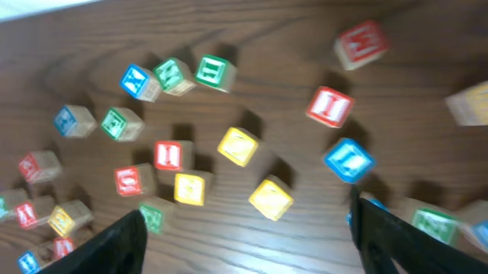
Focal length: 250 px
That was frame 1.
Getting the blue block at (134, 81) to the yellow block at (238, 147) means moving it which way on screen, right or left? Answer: Right
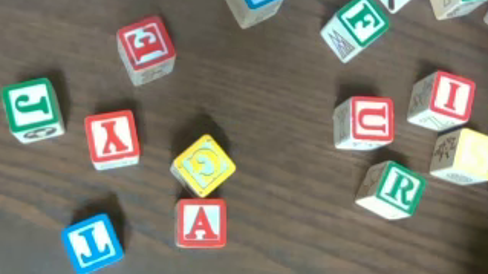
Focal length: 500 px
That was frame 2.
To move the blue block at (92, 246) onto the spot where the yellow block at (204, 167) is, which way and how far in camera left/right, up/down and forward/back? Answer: Right: 2.7 inches, up: 1.9 inches, forward: 0.5 inches
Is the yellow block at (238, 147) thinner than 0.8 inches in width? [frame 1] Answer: No
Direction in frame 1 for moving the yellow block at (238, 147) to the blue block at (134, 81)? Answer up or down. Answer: Up
